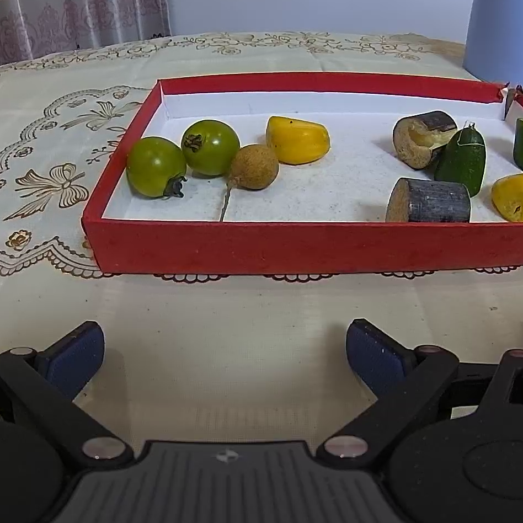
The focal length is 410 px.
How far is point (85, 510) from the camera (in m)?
0.045
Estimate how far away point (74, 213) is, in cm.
23.7
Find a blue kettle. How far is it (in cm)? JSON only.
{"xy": [522, 38], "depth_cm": 35.5}
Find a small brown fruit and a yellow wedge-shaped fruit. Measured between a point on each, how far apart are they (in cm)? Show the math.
Small brown fruit: at (255, 163), depth ≈ 22.8 cm
Yellow wedge-shaped fruit: at (295, 140), depth ≈ 25.1 cm
Gap across the image ≈ 3.2 cm
Depth gap = 25.1 - 22.8 = 2.3 cm
Total distance = √(gap across the image² + depth gap²) = √(3.2² + 2.3²) = 3.9 cm
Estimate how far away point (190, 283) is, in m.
0.190
